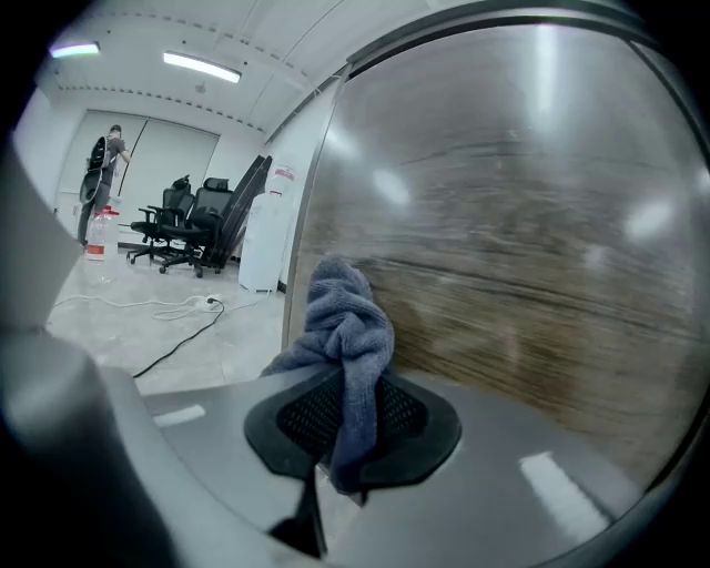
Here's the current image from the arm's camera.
nearest pick (the point at (338, 134), the cloth near (346, 316)): cloth near (346, 316)
3D distance between the cloth near (346, 316) and the point at (237, 149) (cm): 406.6
d(the point at (496, 186), the point at (338, 134)) (cm): 17.1
